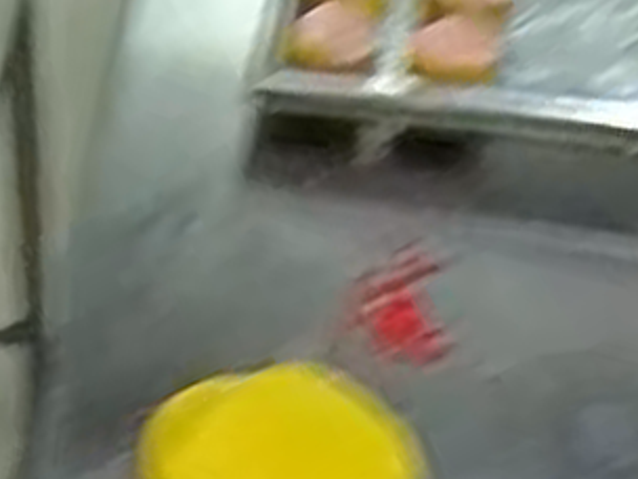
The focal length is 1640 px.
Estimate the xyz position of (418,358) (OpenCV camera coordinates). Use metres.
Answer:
(0.036, 0.044, 0.626)

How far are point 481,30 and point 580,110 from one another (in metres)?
0.055

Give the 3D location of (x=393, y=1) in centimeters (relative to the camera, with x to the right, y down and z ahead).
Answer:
(3.0, -9.9, 71.2)

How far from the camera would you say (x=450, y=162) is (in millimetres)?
696

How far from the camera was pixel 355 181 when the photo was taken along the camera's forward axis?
690 mm

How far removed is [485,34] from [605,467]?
0.204m

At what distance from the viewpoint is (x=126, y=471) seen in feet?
1.858

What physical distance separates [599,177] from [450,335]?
98 mm

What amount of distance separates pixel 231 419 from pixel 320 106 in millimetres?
171

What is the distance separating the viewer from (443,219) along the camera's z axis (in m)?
0.684

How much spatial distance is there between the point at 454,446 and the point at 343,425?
5.3cm

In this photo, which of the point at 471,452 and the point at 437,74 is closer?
the point at 471,452

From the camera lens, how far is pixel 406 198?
2.264 ft

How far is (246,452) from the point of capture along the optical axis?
55.5 cm

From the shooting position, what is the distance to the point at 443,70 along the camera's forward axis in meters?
0.697

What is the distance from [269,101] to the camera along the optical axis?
0.686 m

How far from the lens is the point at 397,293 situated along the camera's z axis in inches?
25.27

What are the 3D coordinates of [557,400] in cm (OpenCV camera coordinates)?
(8.6, 5.9, 61.9)

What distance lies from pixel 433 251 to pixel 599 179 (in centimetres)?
7.3
